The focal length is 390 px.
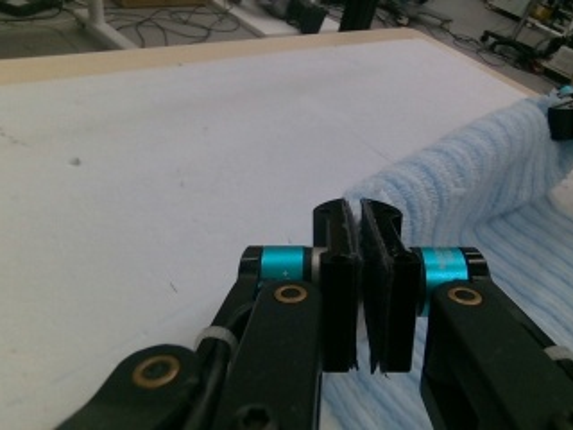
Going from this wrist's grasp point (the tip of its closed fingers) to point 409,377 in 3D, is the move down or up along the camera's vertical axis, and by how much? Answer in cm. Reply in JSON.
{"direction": "down", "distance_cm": 6.3}

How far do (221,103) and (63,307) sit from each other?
0.630 feet

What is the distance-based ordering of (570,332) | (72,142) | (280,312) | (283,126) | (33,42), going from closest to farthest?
(280,312) < (570,332) < (72,142) < (283,126) < (33,42)

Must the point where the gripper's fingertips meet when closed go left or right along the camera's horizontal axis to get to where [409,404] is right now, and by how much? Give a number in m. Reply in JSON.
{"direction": "right", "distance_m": 0.032}

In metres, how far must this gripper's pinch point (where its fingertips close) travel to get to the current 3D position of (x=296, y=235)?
0.11

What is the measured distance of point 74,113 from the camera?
25.6 centimetres

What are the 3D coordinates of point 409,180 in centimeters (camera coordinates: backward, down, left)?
(-17.6, -1.6, -5.7)

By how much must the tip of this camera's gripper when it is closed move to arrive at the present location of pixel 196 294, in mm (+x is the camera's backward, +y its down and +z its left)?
(-66, 28, 58)

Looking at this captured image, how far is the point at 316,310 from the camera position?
0.213 feet

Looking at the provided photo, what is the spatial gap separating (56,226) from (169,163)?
0.07 m

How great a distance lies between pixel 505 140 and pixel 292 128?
0.490 ft

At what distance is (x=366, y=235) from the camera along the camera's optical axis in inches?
3.56

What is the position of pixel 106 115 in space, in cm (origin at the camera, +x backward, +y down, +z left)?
(-26.2, -6.5, 11.7)

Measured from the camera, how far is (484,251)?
0.23 m

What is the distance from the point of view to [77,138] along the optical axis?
0.24 m

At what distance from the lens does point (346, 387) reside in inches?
6.19

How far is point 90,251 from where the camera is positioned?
0.605 feet

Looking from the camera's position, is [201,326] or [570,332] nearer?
[201,326]

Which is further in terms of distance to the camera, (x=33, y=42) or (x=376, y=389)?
(x=33, y=42)

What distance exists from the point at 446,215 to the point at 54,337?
0.18 metres

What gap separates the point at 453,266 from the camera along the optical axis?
3.02 inches

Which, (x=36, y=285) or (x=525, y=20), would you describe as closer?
(x=36, y=285)

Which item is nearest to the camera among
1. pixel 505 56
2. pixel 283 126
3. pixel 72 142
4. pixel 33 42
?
pixel 72 142

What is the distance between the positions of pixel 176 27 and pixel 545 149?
203.8 cm

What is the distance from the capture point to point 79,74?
29.3cm

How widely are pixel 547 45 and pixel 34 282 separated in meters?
3.76

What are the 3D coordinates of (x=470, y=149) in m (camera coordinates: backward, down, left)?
(-0.203, -0.035, -0.099)
